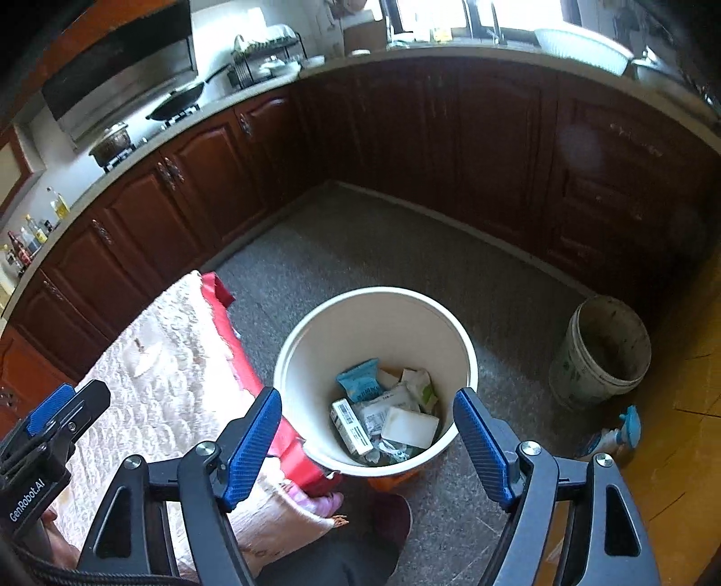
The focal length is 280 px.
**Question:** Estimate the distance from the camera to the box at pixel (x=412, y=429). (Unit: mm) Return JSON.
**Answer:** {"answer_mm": 438}

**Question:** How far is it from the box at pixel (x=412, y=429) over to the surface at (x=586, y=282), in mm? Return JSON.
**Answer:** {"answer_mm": 830}

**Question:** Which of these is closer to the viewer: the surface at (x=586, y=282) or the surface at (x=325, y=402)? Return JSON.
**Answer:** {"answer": "surface at (x=325, y=402)"}

